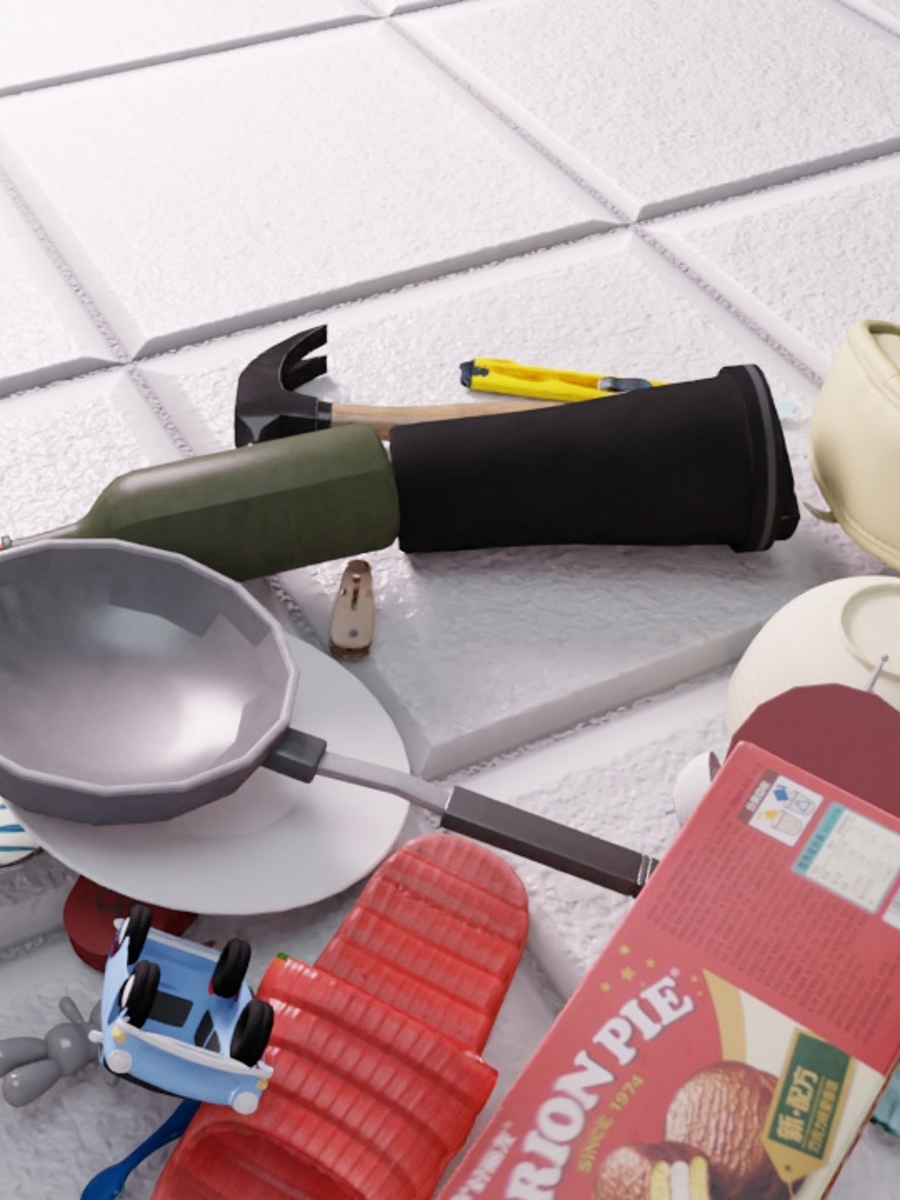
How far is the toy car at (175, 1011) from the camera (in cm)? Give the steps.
Edge pixels: (102, 987), (270, 1033)
Actual span parallel to the image plane ≈ 6.6 cm
Apparent span = √((270 - 102)² + (1033 - 987)²) = 174 px
Focal length ≈ 1530 px
Depth = focal length · actual span / apparent span = 1530 · 6.6 / 174 = 58.0 cm
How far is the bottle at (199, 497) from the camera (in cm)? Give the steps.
Edge pixels: (1, 547), (390, 466)
Actual span parallel to the image plane ≈ 21.2 cm
Apparent span = √((390 - 1)² + (547 - 466)²) = 397 px
Depth = focal length · actual span / apparent span = 1530 · 21.2 / 397 = 81.7 cm
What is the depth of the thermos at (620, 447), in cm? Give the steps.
Edge pixels: (399, 525), (789, 455)
Actual span parallel to the image plane ≈ 22.4 cm
Apparent span = √((789 - 399)² + (525 - 455)²) = 396 px
Depth = focal length · actual span / apparent span = 1530 · 22.4 / 396 = 86.5 cm
